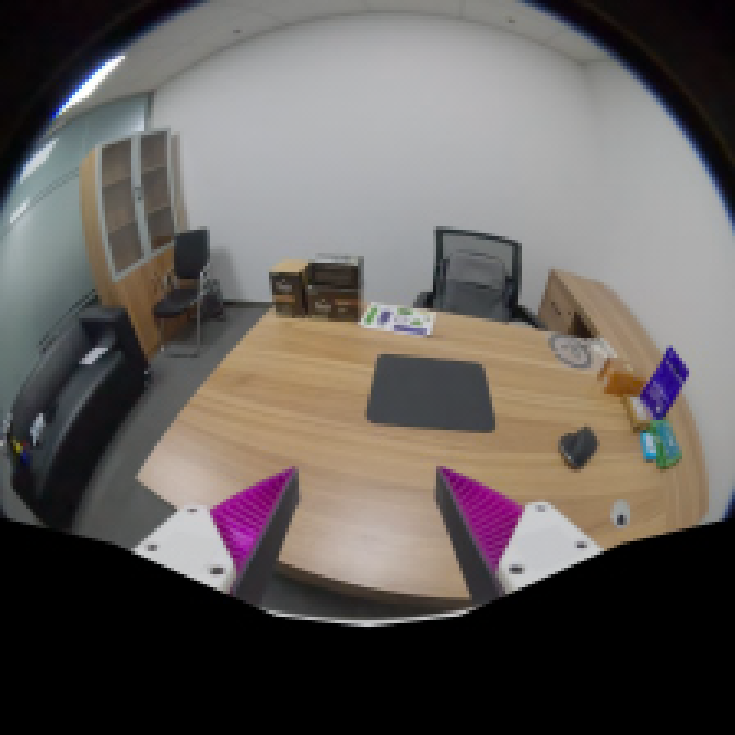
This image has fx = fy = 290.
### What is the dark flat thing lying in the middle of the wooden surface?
A dark grey desk mat

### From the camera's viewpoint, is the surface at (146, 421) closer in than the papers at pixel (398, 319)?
No

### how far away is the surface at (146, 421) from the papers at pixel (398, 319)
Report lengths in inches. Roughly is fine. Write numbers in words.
Sixty-four inches

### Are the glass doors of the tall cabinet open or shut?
The cabinet's glass doors are shut.

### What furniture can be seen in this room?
There is a large wooden desk, a black mesh office chair, another black chair, a black sofa, a tall cabinet with glass doors and a low wooden cabinet.

